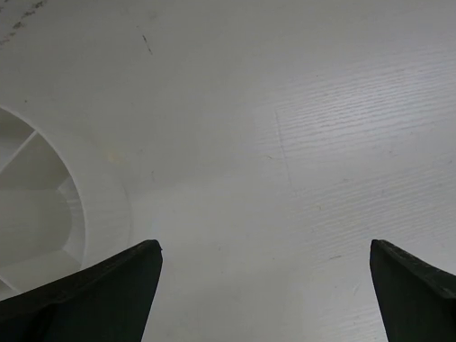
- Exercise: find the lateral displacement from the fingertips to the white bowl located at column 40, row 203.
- Around 0.147 m to the left.
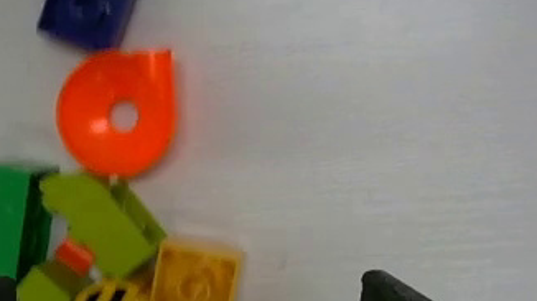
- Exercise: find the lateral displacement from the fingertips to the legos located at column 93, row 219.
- Around 0.038 m to the left.
